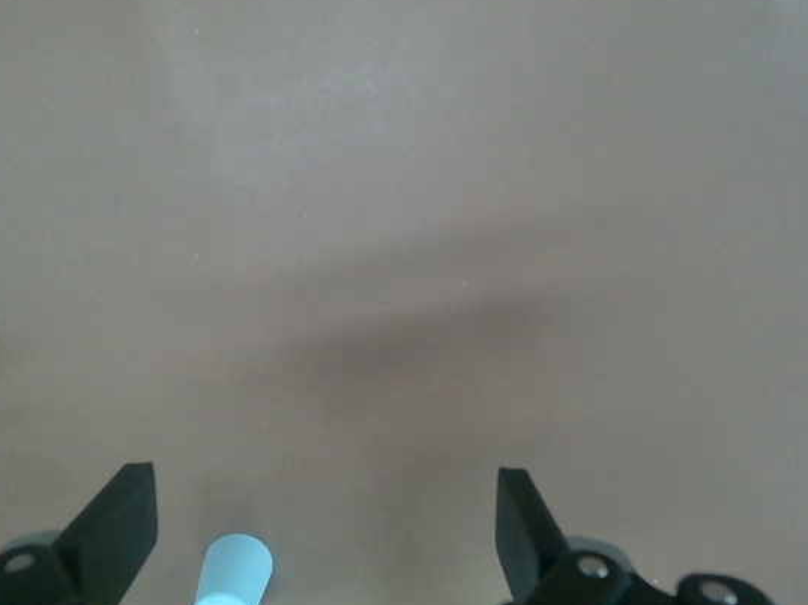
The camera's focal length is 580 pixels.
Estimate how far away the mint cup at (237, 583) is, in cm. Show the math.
Physical size ≈ 6.6 cm
Opposite edges: (202, 575), (264, 590)
Size in the image = √((264 - 202)² + (590 - 575)²) = 64 px
Depth = focal length × physical size / size in the image = 580 × 6.6 / 64 = 59.8 cm
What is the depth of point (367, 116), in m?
0.558
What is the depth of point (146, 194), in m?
0.569
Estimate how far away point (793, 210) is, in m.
0.577
